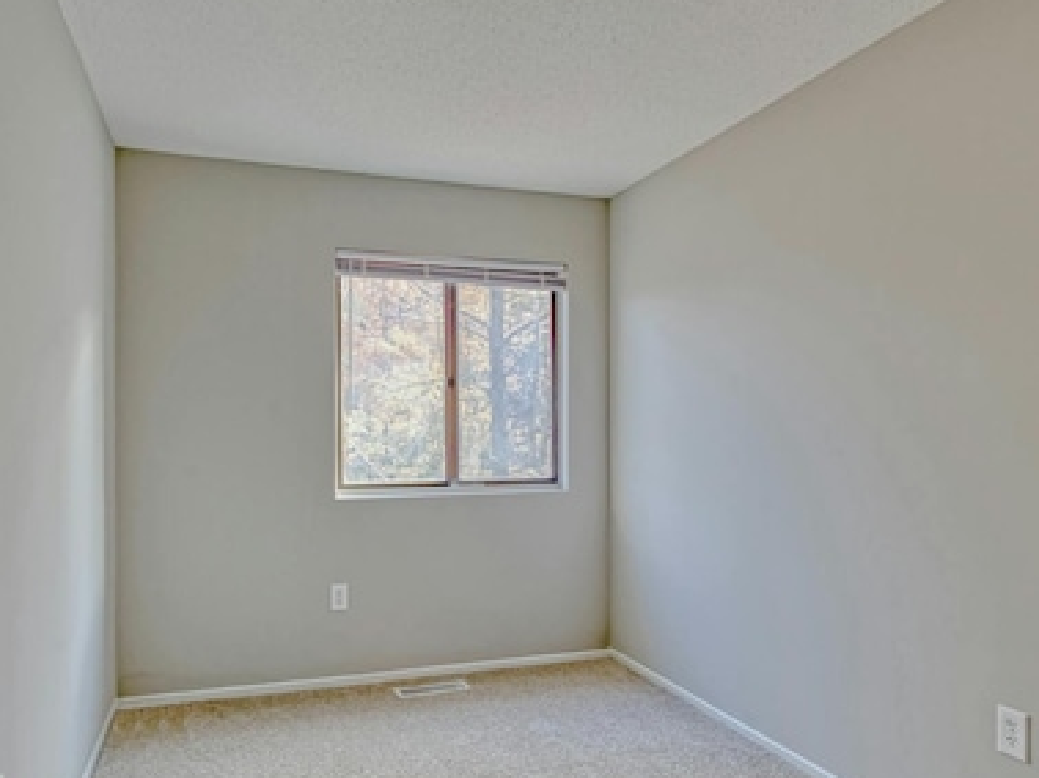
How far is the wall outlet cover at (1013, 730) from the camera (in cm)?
204.7
